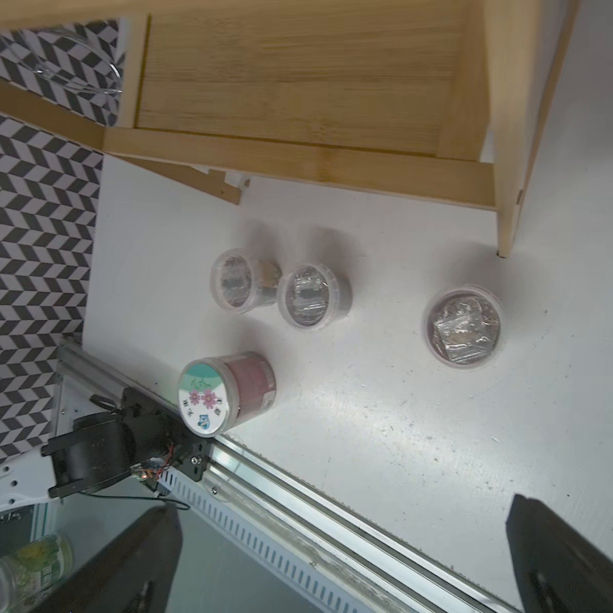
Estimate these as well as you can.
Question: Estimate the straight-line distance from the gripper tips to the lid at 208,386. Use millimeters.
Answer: Something like 305 mm.

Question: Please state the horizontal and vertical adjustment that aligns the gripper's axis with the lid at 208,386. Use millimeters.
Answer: It's 127 mm to the left and 139 mm down.

